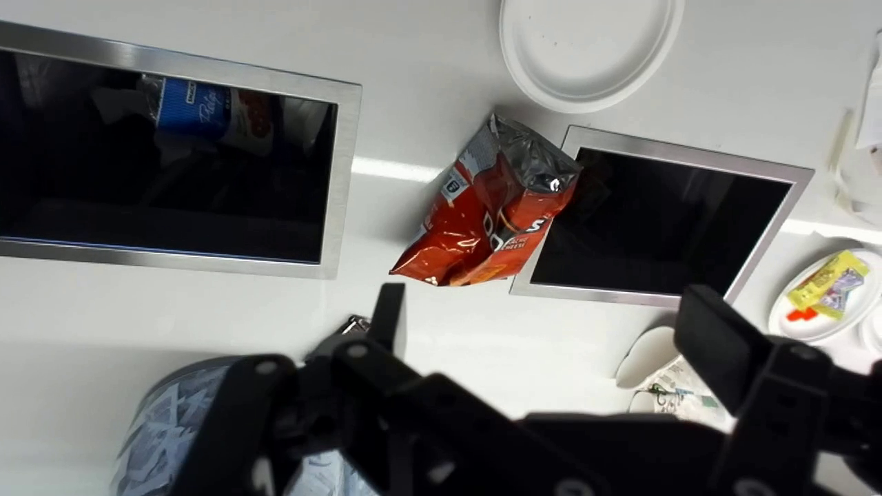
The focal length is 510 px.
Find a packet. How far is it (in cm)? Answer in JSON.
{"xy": [510, 184], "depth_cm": 37.9}
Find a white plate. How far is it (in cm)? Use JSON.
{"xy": [586, 47], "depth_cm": 41.2}
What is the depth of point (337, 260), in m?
0.480
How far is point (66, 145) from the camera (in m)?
0.439
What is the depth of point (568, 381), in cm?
63.5
